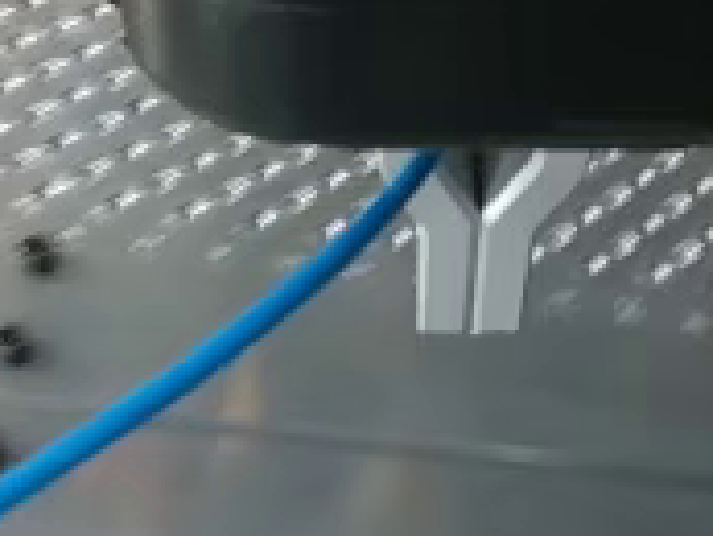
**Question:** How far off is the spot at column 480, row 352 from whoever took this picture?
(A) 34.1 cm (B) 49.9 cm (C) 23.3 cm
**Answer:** A

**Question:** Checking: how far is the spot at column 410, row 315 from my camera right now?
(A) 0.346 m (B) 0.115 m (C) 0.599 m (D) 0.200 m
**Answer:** A

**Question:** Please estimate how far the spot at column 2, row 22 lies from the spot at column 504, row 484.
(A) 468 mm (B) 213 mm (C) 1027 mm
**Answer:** B

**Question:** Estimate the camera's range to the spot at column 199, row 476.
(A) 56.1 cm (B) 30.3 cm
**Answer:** B

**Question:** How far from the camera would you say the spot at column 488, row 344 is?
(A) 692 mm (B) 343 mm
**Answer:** B

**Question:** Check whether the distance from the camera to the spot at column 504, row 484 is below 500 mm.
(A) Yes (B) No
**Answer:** A

